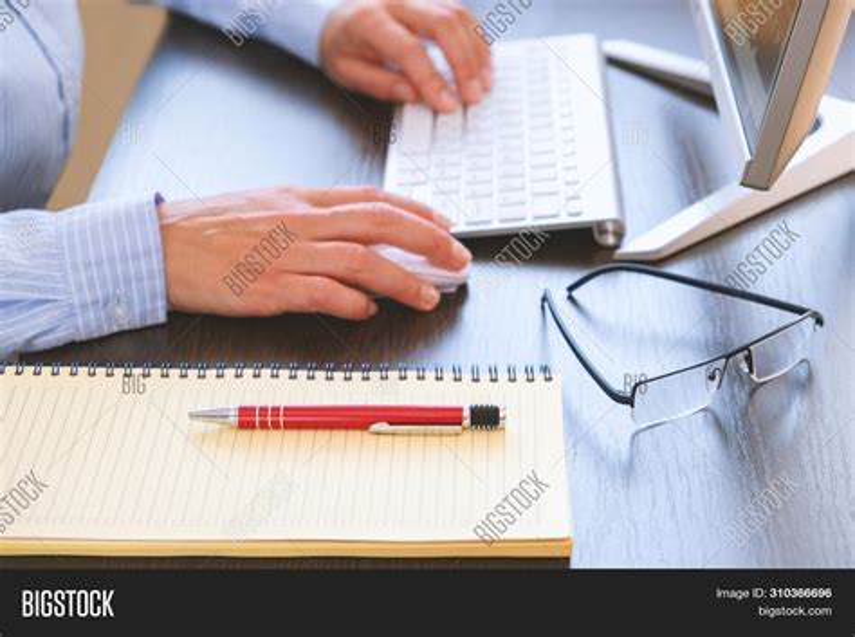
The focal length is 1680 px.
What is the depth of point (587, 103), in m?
1.031
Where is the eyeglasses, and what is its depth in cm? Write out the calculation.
Position in the image: (707, 372)
Endpoints: (578, 358), (809, 347)
Span in the image = √((809 − 578)² + (358 − 347)²) = 231 px
Physical span ≈ 11.6 cm
Distance from the camera = focal length × physical span ÷ span in the image = 1680 × 11.6 ÷ 231 = 84.4 cm
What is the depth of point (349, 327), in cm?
89.7
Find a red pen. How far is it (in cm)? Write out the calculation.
Position in the image: (359, 415)
Endpoints: (190, 415), (504, 419)
Span in the image = √((504 − 190)² + (419 − 415)²) = 314 px
Physical span ≈ 15.2 cm
Distance from the camera = focal length × physical span ÷ span in the image = 1680 × 15.2 ÷ 314 = 81.3 cm
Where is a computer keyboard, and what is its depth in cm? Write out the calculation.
Position in the image: (518, 147)
Endpoints: (386, 188), (606, 118)
Span in the image = √((606 − 386)² + (188 − 118)²) = 231 px
Physical span ≈ 13.8 cm
Distance from the camera = focal length × physical span ÷ span in the image = 1680 × 13.8 ÷ 231 = 100.4 cm
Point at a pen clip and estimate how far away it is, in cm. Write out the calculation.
Position in the image: (415, 428)
Endpoints: (368, 428), (462, 430)
Span in the image = √((462 − 368)² + (430 − 428)²) = 94 px
Physical span ≈ 4.5 cm
Distance from the camera = focal length × physical span ÷ span in the image = 1680 × 4.5 ÷ 94 = 80.4 cm
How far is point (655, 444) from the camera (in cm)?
81.8
